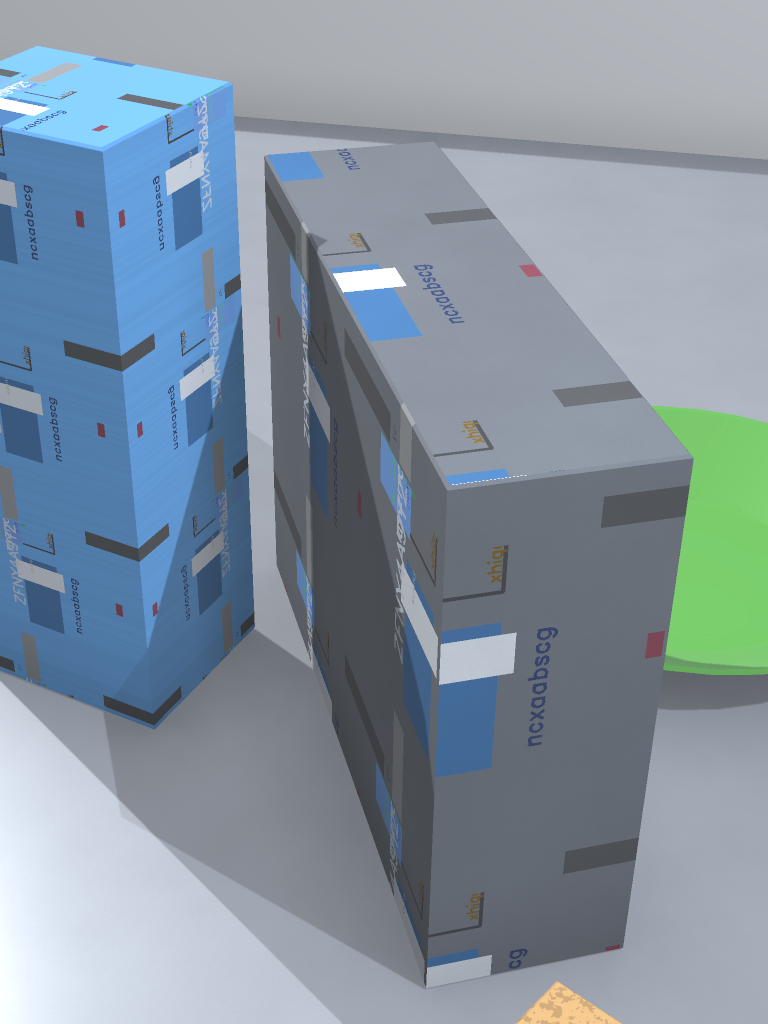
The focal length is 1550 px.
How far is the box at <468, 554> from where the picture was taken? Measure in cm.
roughly 35.2 centimeters
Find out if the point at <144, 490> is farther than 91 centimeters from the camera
no
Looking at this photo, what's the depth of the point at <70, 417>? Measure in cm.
roughly 46.5 centimeters
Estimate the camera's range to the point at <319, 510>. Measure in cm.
roughly 49.6 centimeters
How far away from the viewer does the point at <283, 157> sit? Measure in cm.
roughly 50.7 centimeters
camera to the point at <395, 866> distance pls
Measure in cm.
roughly 45.1 centimeters
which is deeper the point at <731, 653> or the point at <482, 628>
the point at <731, 653>
